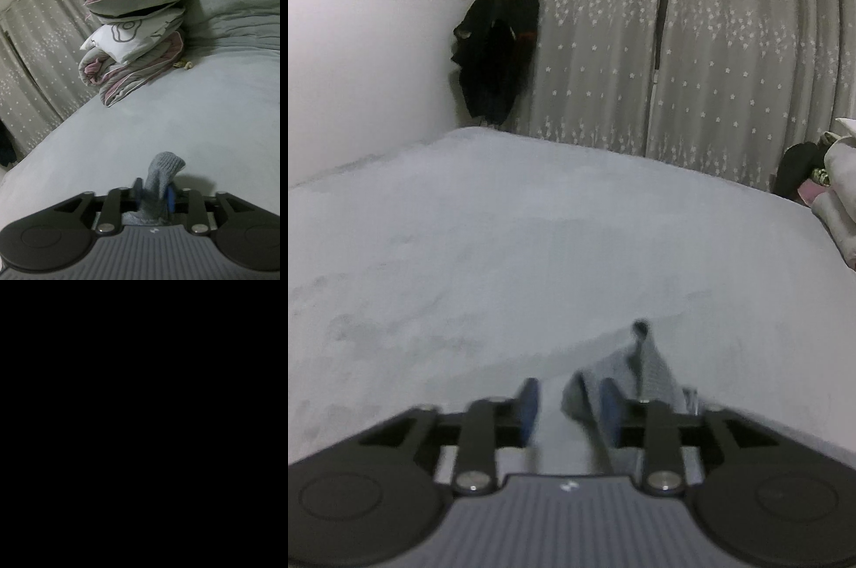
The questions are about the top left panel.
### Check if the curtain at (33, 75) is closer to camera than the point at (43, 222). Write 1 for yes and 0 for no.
0

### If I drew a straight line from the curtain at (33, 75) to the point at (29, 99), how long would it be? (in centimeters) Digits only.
32.8

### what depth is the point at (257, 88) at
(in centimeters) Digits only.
21.8

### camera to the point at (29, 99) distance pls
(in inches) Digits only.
68.7

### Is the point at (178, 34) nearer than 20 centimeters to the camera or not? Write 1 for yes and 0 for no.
0

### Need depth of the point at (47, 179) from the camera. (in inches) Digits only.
18.0

